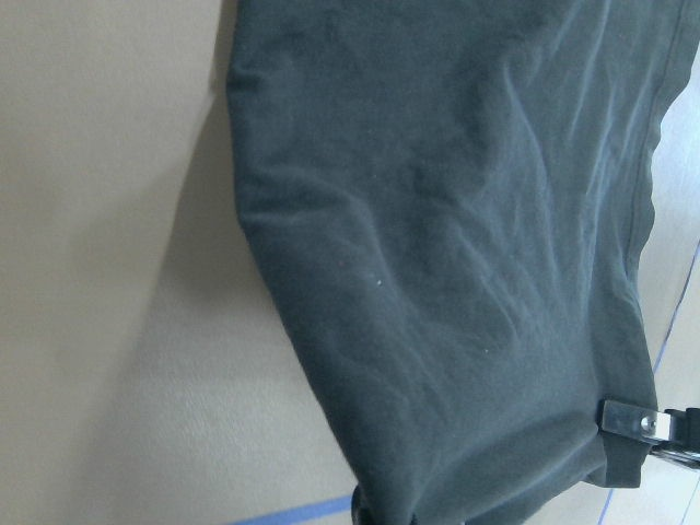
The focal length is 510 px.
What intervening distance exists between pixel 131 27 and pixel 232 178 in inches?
2.32

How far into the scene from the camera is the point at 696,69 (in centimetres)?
41.9

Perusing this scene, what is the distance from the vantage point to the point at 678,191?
1.525 ft

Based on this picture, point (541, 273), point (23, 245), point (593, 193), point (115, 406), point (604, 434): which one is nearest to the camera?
point (23, 245)

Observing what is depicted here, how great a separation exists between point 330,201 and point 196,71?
70 mm

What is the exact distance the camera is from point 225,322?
0.210 meters

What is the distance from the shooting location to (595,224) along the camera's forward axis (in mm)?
375

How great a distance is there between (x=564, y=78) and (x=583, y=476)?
0.907 ft

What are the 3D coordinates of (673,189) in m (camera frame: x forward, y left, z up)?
(0.454, -0.289, 0.068)

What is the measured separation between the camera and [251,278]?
21.1cm

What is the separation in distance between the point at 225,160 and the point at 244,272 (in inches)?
1.82

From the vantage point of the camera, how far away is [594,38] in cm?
32.0

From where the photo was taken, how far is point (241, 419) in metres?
0.228

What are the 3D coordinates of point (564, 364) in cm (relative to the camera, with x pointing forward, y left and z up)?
(35.2, -14.8, -6.9)

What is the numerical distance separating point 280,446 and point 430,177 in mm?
149

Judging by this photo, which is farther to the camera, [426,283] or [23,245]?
[426,283]

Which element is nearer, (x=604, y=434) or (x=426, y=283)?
(x=426, y=283)

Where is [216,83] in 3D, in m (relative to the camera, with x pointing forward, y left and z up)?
(0.182, 0.048, 0.065)

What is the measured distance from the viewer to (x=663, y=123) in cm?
40.8

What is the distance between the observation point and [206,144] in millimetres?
185

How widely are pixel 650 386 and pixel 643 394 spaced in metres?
0.011

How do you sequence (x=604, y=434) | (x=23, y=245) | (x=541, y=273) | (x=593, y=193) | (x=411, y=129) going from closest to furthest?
(x=23, y=245) → (x=411, y=129) → (x=541, y=273) → (x=593, y=193) → (x=604, y=434)

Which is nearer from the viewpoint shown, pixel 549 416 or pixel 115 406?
pixel 115 406
